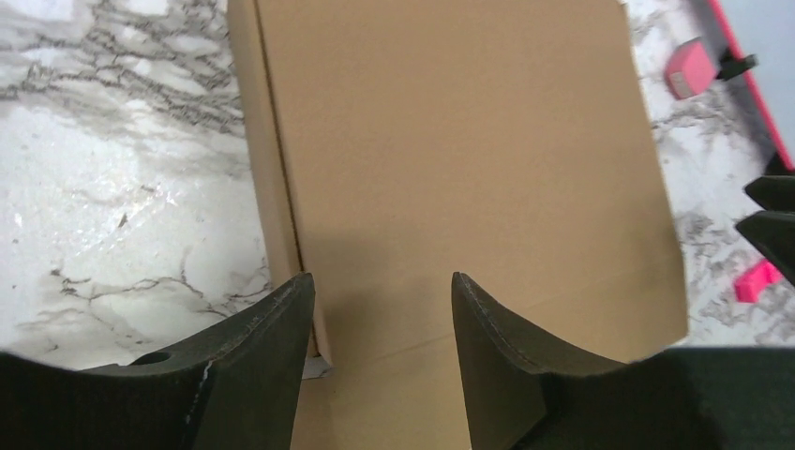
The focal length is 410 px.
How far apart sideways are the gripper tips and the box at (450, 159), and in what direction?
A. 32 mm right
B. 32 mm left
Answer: A. 32 mm right
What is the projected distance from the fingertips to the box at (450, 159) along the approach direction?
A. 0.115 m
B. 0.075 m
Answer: B. 0.075 m
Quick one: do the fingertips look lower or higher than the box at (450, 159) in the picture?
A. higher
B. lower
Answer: B. lower
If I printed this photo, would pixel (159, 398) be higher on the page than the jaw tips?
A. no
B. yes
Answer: A. no
